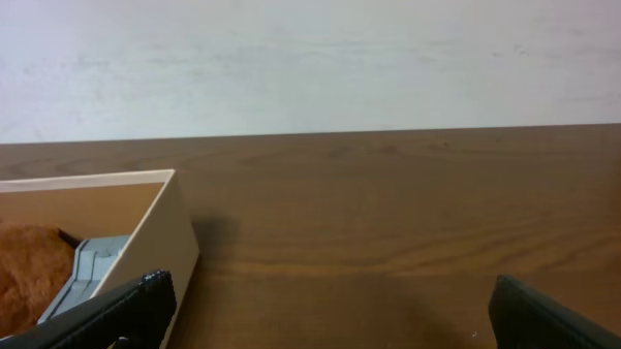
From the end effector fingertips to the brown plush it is 27.2 cm.
